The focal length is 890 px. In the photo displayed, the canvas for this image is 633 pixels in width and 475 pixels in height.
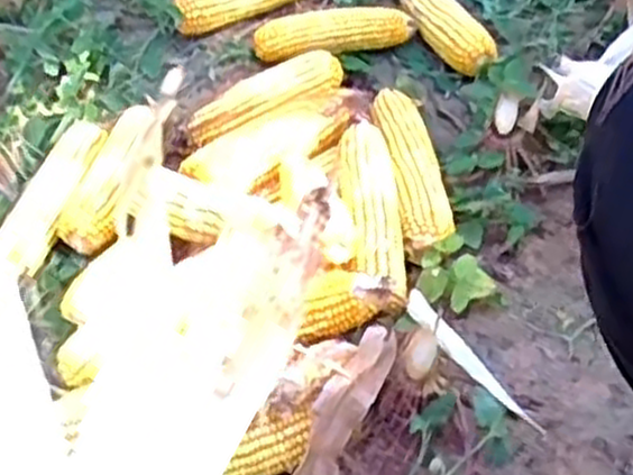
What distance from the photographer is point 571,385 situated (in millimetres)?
735

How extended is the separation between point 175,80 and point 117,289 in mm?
318

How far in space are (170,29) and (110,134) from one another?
20.4cm

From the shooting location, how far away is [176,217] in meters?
0.792

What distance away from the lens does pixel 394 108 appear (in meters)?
0.876

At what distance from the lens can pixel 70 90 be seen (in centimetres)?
97.7

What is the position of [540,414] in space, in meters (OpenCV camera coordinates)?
(0.180, 0.143, 0.709)

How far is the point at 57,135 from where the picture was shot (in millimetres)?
938

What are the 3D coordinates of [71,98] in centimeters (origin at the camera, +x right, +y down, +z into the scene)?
(-26.4, -15.1, 97.3)

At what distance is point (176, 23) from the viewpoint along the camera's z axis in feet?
3.445

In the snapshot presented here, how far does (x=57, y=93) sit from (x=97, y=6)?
17.6cm

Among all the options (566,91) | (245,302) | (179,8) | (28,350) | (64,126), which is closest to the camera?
(245,302)

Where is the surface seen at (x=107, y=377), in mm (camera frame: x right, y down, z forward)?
(-167, 112, 726)

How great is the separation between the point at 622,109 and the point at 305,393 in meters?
0.352

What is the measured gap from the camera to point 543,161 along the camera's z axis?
86.1cm

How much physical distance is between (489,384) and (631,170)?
0.997 feet

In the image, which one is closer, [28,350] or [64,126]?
[28,350]

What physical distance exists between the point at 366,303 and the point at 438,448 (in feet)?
0.416

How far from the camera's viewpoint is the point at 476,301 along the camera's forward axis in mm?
774

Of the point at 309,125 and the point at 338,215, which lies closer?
the point at 338,215

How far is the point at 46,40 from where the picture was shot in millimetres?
1009

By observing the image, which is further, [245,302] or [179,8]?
[179,8]

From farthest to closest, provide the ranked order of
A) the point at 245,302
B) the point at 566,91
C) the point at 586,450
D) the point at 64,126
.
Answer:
the point at 64,126
the point at 566,91
the point at 586,450
the point at 245,302
